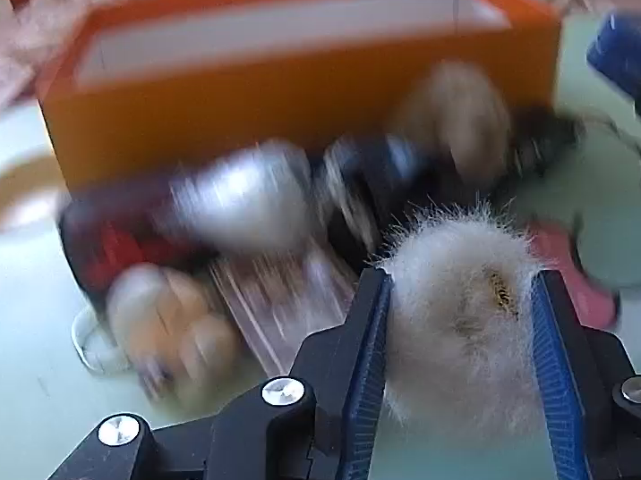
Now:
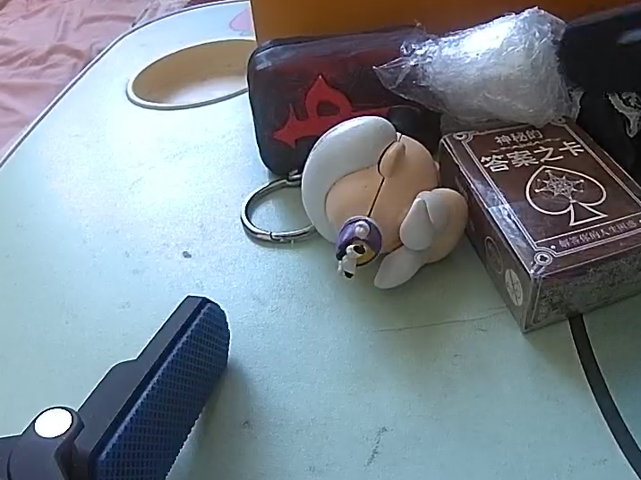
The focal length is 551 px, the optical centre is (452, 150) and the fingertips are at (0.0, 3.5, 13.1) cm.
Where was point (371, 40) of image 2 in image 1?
[152, 187]
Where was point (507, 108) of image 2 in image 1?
[257, 240]
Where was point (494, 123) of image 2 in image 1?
[254, 253]
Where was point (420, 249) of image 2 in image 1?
[202, 381]
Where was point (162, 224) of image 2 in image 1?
[18, 358]
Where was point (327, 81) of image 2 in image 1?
[119, 229]
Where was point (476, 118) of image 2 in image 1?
[237, 249]
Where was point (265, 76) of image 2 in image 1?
[71, 235]
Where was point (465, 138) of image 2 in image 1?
[231, 273]
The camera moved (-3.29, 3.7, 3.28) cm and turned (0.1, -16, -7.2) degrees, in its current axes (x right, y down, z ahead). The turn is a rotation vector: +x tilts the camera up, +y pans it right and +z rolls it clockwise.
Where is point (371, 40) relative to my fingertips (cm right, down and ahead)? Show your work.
In image 1: (152, 187)
Lens distortion: large, but it mostly cancels out here
With the camera's turn undone = (152, 187) rotated by (-0.1, 16, 7.2) degrees = (327, 159)
Shift in y = 159 - 40 = 119 px
Pixels from centre = 159 - 150 = 9 px
Depth = (focal length * move down - pixels from centre * move ahead) / shift = (551 * 3.7 - 9 * 3.28) / 119 = (2038.7 - 29.52) / 119 = 2009.18 / 119 = 16.9 cm
Right of the camera = (x - centre x) * depth / focal length = (371 - 452) * 16.9 / 551 = -2.5 cm
Down from the camera = (y - centre y) * depth / focal length = (40 - 150) * 16.9 / 551 = -3.4 cm
From the fingertips = (right, down, depth) - fingertips = (-2.5, -3.4, 16.9) - (0.0, 3.5, 13.1) = (-2.5, -6.9, 3.8) cm
Between the fingers? no
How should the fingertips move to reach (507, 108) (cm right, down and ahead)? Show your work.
In image 1: (257, 240)
Lens distortion: small
With the camera's turn undone = (257, 240) rotated by (-0.1, 16, 7.2) degrees = (409, 221)
Shift in y = 221 - 108 = 113 px
Pixels from centre = 221 - 150 = 71 px
Depth = (focal length * move down - pixels from centre * move ahead) / shift = (551 * 3.7 - 71 * 3.28) / 113 = (2038.7 - 232.88) / 113 = 1805.82 / 113 = 16.0 cm
Right of the camera = (x - centre x) * depth / focal length = (507 - 452) * 16.0 / 551 = 1.6 cm
Down from the camera = (y - centre y) * depth / focal length = (108 - 150) * 16.0 / 551 = -1.2 cm
From the fingertips = (right, down, depth) - fingertips = (1.6, -1.2, 16.0) - (0.0, 3.5, 13.1) = (1.6, -4.7, 2.9) cm
Between the fingers? no
